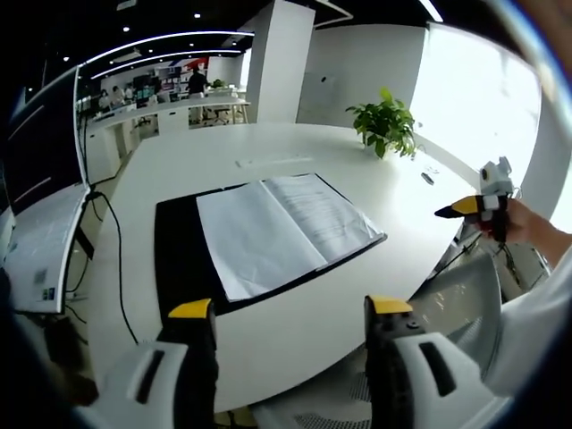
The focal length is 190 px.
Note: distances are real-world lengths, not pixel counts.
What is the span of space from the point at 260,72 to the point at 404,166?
8.195 ft

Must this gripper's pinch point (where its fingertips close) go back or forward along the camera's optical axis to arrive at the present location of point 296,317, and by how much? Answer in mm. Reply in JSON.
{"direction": "forward", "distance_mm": 136}

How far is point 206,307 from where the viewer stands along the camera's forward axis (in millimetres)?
87

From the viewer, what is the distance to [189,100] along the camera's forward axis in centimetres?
226.2

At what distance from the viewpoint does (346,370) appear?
187 millimetres

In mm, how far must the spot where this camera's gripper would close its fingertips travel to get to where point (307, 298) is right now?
182

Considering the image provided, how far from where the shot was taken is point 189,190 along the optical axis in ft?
1.49

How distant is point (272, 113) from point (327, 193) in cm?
274.6

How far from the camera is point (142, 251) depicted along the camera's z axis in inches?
11.25

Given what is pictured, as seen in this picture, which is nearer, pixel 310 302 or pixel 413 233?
pixel 310 302

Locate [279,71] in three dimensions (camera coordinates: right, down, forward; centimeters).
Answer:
(-14.3, -217.6, 227.5)

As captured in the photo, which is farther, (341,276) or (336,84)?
(336,84)

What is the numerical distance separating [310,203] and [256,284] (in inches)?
9.83

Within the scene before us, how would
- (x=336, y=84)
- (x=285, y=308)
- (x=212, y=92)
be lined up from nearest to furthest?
(x=285, y=308)
(x=336, y=84)
(x=212, y=92)

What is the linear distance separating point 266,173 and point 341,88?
3008mm

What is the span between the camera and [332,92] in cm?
277.4

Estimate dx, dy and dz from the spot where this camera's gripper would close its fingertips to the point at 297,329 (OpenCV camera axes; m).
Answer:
(0.009, 0.107, 0.120)

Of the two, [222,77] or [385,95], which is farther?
[222,77]

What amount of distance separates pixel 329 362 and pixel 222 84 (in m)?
5.82

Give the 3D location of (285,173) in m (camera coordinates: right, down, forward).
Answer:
(-0.010, -0.129, 0.589)

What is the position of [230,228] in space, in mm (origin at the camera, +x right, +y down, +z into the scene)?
(-119, 28, 370)

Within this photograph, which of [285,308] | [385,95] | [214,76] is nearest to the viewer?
[285,308]

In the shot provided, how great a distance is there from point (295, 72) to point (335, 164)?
267.0 cm

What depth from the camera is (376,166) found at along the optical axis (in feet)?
2.61

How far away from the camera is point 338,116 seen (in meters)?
2.87

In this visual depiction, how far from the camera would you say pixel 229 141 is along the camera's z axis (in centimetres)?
77.6

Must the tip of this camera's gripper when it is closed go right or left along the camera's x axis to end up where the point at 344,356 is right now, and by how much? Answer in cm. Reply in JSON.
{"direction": "right", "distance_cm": 7.7}
